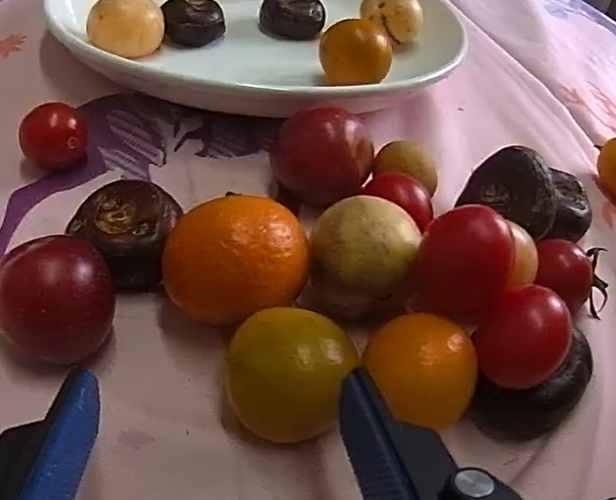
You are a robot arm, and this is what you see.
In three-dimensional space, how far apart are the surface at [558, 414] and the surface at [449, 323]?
0.051 m.
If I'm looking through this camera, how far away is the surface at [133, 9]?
0.250 m.
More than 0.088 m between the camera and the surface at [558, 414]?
Yep.
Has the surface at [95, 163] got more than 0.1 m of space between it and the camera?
Yep.
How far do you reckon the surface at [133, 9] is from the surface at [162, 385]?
0.200 m.
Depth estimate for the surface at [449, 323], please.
0.146 m.
